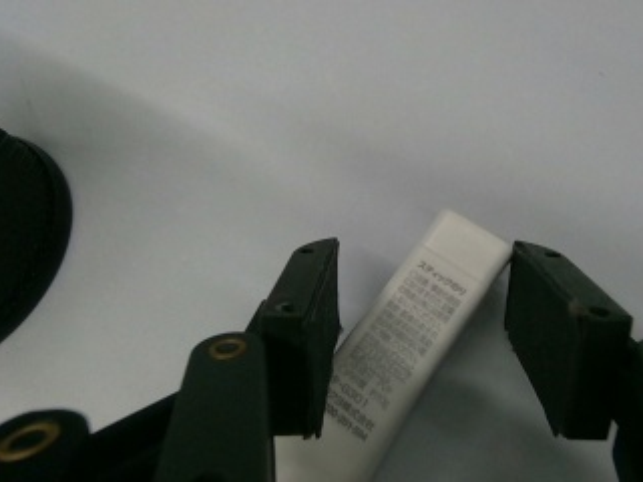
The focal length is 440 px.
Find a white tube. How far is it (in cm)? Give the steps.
Position in the image: (388, 356)
Opposite edges: (350, 334), (427, 382)
Apparent size = √((427 - 350)² + (382 - 334)²) = 91 px
True size ≈ 1.9 cm
Distance from the camera = focal length × true size / apparent size = 440 × 1.9 / 91 = 9.2 cm
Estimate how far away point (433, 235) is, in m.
0.10
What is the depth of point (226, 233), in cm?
13.0
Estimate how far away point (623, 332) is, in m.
0.06
